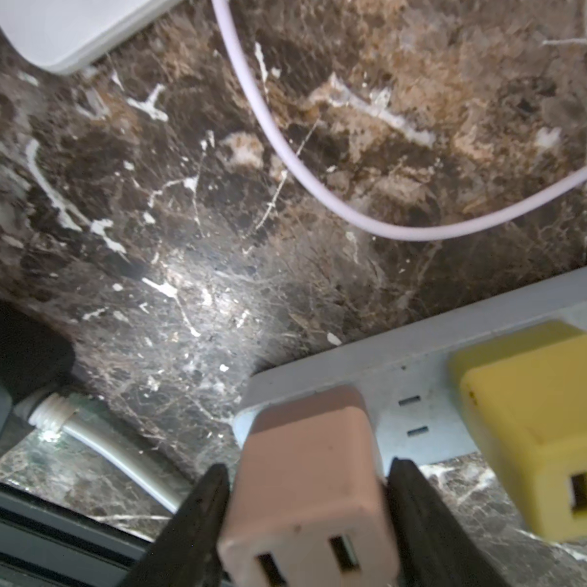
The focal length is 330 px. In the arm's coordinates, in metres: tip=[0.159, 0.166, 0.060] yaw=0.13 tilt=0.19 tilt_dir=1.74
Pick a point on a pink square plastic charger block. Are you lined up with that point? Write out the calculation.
Pink square plastic charger block: pixel (300, 441)
Spot straight below the gripper: (313, 479)
Offset right in the image ≈ -0.005 m
Offset up in the image ≈ 0.010 m
Image right, in the arm's axes = (cos(yaw), sin(yaw)) = (cos(0.13), sin(0.13)) = (0.992, 0.130)
Image up, in the arm's axes = (-sin(yaw), cos(yaw)) = (-0.130, 0.992)
Move = offset right × image right + offset up × image up = -0.005 × (0.992, 0.130) + 0.010 × (-0.130, 0.992) = (-0.006, 0.009) m
New position = tip + move = (0.159, 0.166) + (-0.006, 0.009) = (0.153, 0.175) m
Distance to move = √((-0.006)² + 0.009²) = 0.011 m
Lined up (within 0.02 m)? 0.011 < 0.02, so yes
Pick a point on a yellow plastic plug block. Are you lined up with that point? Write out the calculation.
Yellow plastic plug block: pixel (580, 432)
Spot straight below the gripper: (313, 479)
Offset right in the image ≈ 0.057 m
Offset up in the image ≈ 0.029 m
Image right, in the arm's axes = (cos(yaw), sin(yaw)) = (cos(0.13), sin(0.13)) = (0.992, 0.130)
Image up, in the arm's axes = (-sin(yaw), cos(yaw)) = (-0.130, 0.992)
Move = offset right × image right + offset up × image up = 0.057 × (0.992, 0.130) + 0.029 × (-0.130, 0.992) = (0.053, 0.036) m
New position = tip + move = (0.159, 0.166) + (0.053, 0.036) = (0.212, 0.202) m
Distance to move = √(0.053² + 0.036²) = 0.064 m
Lined up (within 0.02 m)? 0.064 ≥ 0.02, so no
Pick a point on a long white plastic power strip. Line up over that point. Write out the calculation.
Long white plastic power strip: pixel (417, 376)
Spot straight below the gripper: (313, 479)
Offset right in the image ≈ 0.036 m
Offset up in the image ≈ 0.018 m
Image right, in the arm's axes = (cos(yaw), sin(yaw)) = (cos(0.13), sin(0.13)) = (0.992, 0.130)
Image up, in the arm's axes = (-sin(yaw), cos(yaw)) = (-0.130, 0.992)
Move = offset right × image right + offset up × image up = 0.036 × (0.992, 0.130) + 0.018 × (-0.130, 0.992) = (0.033, 0.023) m
New position = tip + move = (0.159, 0.166) + (0.033, 0.023) = (0.192, 0.189) m
Distance to move = √(0.033² + 0.023²) = 0.040 m
Lined up to begin with (within 0.02 m)? 0.040 ≥ 0.02, so no
